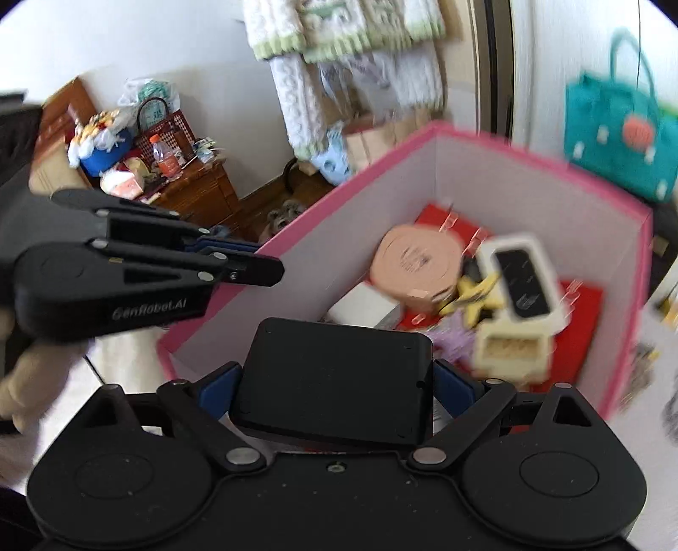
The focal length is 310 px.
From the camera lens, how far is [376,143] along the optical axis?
0.920 metres

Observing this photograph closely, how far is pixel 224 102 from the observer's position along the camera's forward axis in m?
1.121

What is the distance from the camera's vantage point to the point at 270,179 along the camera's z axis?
4.938ft

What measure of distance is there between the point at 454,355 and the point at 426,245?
3.80 inches

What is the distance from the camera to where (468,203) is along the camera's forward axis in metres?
0.281

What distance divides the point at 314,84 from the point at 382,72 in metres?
0.458

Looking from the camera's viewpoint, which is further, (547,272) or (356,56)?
(356,56)

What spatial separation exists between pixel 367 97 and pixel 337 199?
1.312 metres

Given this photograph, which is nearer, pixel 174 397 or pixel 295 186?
pixel 174 397

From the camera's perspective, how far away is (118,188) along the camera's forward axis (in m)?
0.818

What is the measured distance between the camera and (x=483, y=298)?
0.219 metres

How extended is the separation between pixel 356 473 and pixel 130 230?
16.0 centimetres

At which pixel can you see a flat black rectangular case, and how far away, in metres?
(334,360), 0.125 metres

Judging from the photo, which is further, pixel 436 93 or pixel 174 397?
pixel 436 93

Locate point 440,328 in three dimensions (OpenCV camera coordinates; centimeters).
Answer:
(8.1, 2.6, 23.4)

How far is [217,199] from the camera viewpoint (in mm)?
1003

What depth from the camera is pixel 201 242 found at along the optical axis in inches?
6.50

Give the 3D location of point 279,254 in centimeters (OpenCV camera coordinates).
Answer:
(-3.6, -2.6, 20.1)
